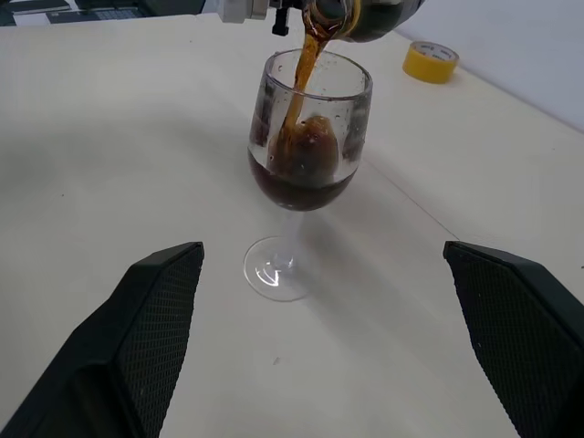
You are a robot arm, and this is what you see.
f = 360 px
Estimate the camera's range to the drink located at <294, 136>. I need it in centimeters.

It's about 19.5 centimeters away.

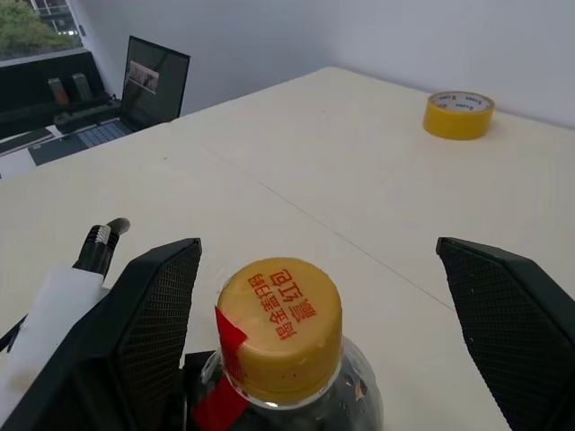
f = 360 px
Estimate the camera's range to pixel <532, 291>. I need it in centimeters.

It's about 6.8 centimeters away.

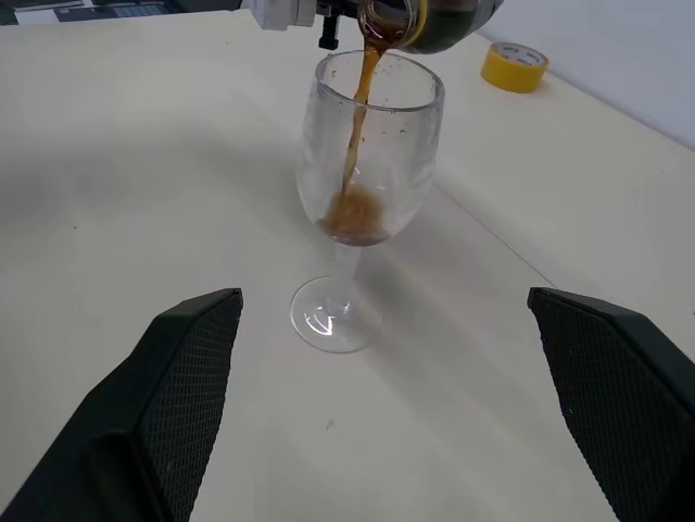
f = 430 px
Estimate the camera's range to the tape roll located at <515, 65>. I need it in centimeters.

It's about 62.4 centimeters away.

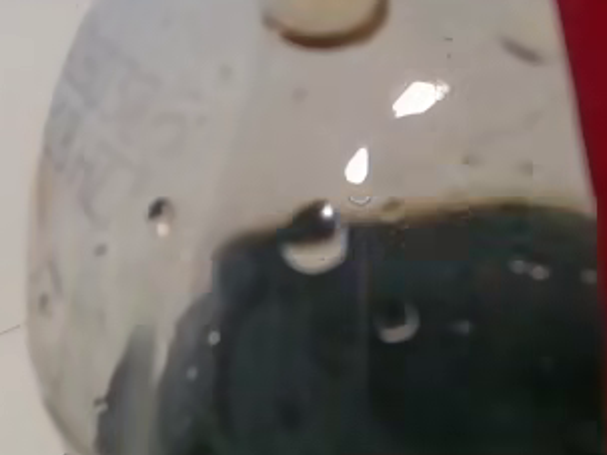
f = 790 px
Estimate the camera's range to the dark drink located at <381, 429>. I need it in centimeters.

It's about 11.4 centimeters away.

